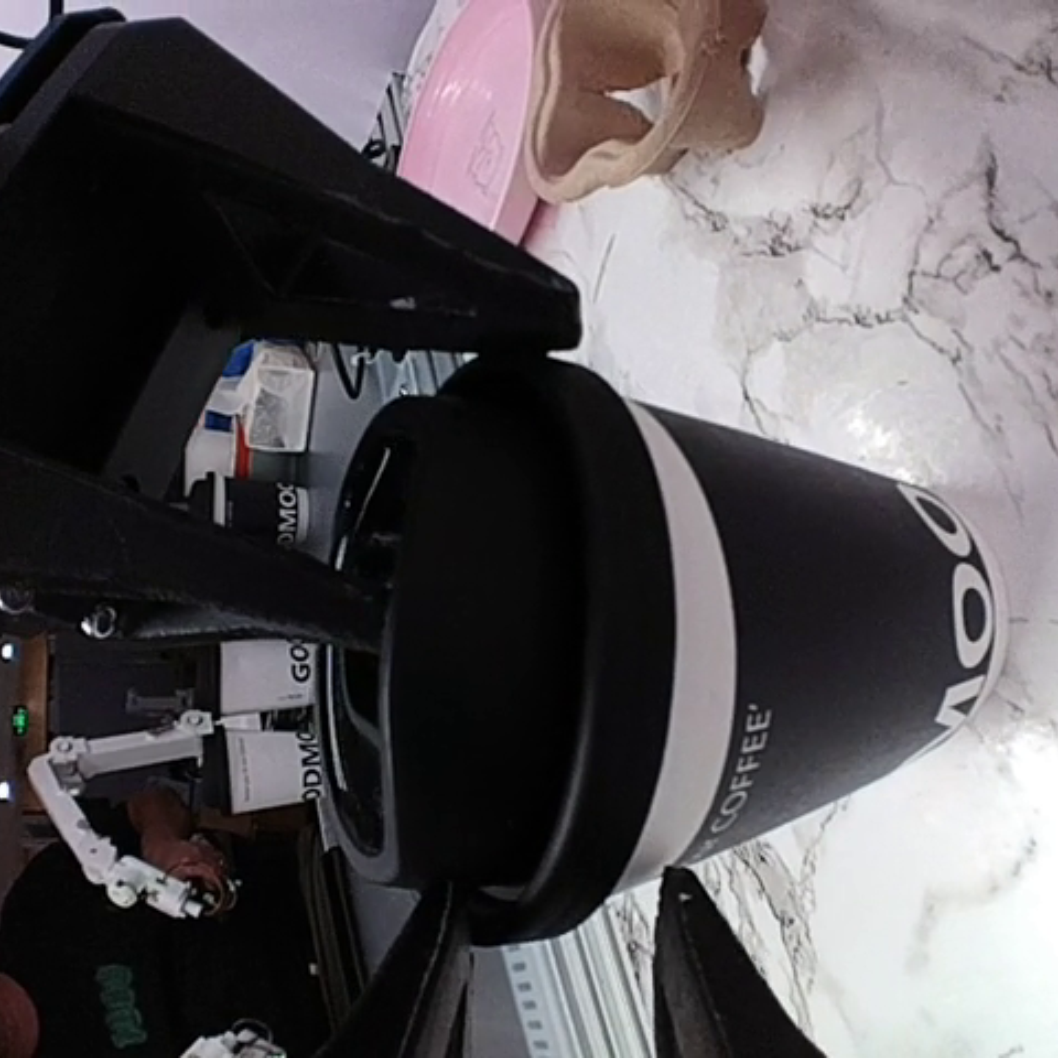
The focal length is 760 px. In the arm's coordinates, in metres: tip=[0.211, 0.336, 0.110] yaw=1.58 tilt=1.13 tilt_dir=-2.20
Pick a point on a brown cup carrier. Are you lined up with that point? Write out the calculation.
Brown cup carrier: pixel (635, 56)
Spot straight below the gripper: (969, 776)
Error right in the image: about -0.092 m
Error up in the image: about 0.240 m
Image right, in the arm's axes = (cos(yaw), sin(yaw)) = (cos(1.58), sin(1.58)) = (-0.009, 1.000)
Image up, in the arm's axes = (-sin(yaw), cos(yaw)) = (-1.000, -0.009)
Move = error right * image right + error up * image up = -0.092 * (-0.009, 1.000) + 0.240 * (-1.000, -0.009) = (-0.239, -0.094) m
Target = tip + move = (0.211, 0.336) + (-0.239, -0.094) = (-0.028, 0.242) m
Distance to move = sqrt((-0.239)^2 + (-0.094)^2) = 0.257 m
Lined up (within 0.02 m)? 0.257 >= 0.02, so no
